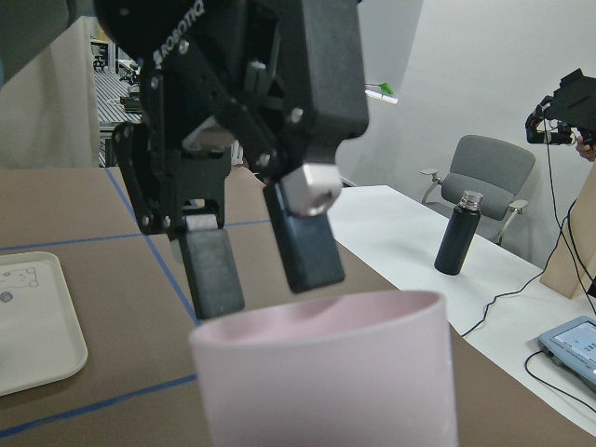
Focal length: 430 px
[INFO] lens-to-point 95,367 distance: 54.9 cm.
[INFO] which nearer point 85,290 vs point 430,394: Point 430,394.
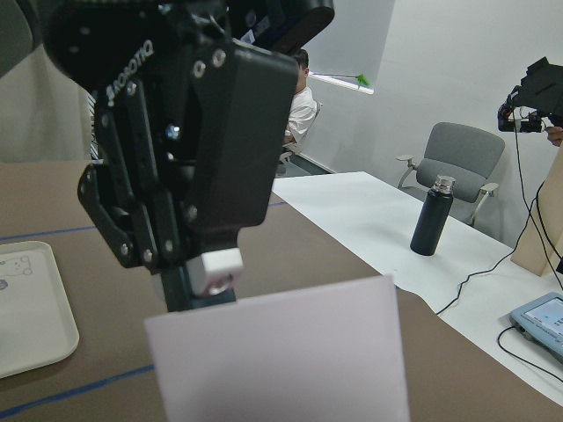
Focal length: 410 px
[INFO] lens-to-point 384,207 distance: 144.8 cm.
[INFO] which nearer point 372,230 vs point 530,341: Point 530,341.
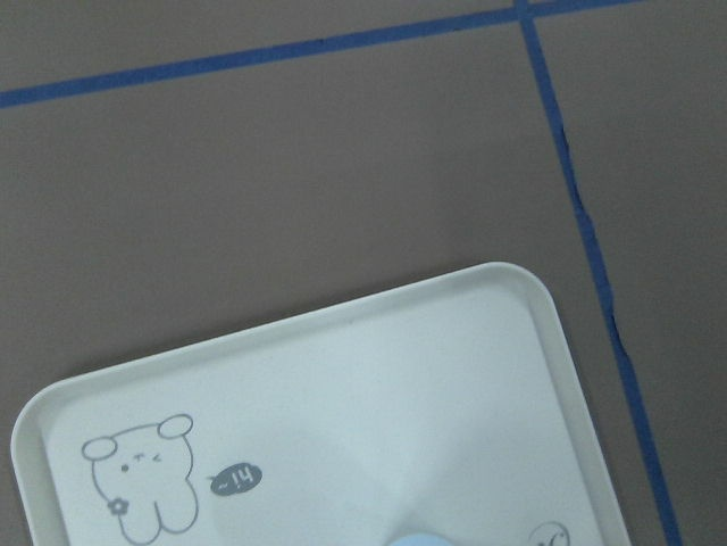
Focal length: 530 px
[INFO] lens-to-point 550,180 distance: 31.7 cm.
